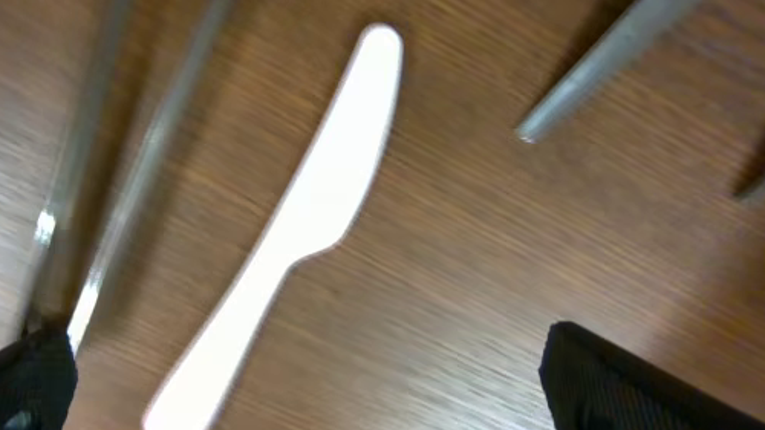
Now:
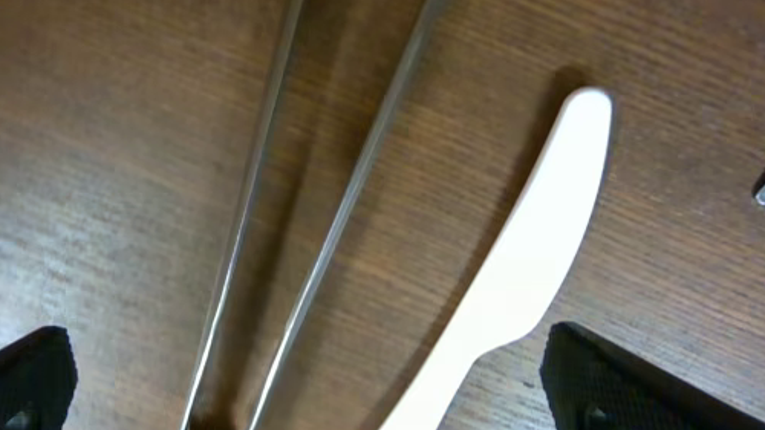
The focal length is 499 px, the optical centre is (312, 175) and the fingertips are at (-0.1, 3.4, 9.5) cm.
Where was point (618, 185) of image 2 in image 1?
[410, 116]
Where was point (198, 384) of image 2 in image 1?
[37, 277]
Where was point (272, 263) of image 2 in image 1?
[112, 170]
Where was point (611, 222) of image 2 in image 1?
[404, 148]
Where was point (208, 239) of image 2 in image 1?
[56, 143]
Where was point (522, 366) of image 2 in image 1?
[331, 275]
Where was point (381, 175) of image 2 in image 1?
[212, 92]
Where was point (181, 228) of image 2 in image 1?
[30, 131]
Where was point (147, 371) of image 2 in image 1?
[0, 269]
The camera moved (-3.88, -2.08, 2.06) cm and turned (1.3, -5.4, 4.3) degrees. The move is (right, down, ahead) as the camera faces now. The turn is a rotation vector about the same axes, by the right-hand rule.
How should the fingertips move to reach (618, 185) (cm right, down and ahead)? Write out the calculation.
Same point in image 1: (410, 116)
Lens distortion: small
Corrected for the turn = (410, 116) rotated by (-1.3, 5.4, -4.3) degrees = (455, 117)
Shift in x = 455 − 618 = -163 px
Pixels from centre = 455 − 312 = 143 px
Depth = (focal length × move right − pixels from centre × move ahead) / shift = (499 × (-3.88) − 143 × 2.06) / (-163) = (-1936.12 − 294.58) / (-163) = -2230.7 / (-163) = 13.7 cm
Right of the camera = (x − centre x) × depth / focal length = (618 − 312) × 13.7 / 499 = 8.4 cm
Down from the camera = (y − centre y) × depth / focal length = (185 − 175) × 13.7 / 499 = 0.3 cm
Offset = (right, down, depth) − fingertips = (8.4, 0.3, 13.7) − (-0.1, 3.4, 9.5) = (8.5, -3.1, 4.2) cm
Between the fingers? no
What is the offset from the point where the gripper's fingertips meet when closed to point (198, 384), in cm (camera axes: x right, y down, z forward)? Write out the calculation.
Same point in image 1: (37, 277)
Lens distortion: small
Corrected for the turn = (37, 277) rotated by (-1.3, 5.4, -4.3) degrees = (103, 302)
Shift in x = 103 − 198 = -95 px
Pixels from centre = 103 − 312 = -209 px
Depth = (focal length × move right − pixels from centre × move ahead) / shift = (499 × (-3.88) − (-209) × 2.06) / (-95) = (-1936.12 − (-430.54)) / (-95) = -1505.58 / (-95) = 15.8 cm
Right of the camera = (x − centre x) × depth / focal length = (198 − 312) × 15.8 / 499 = -3.6 cm
Down from the camera = (y − centre y) × depth / focal length = (384 − 175) × 15.8 / 499 = 6.6 cm
Offset = (right, down, depth) − fingertips = (-3.6, 6.6, 15.8) − (-0.1, 3.4, 9.5) = (-3.5, 3.2, 6.3) cm
Between the fingers? no
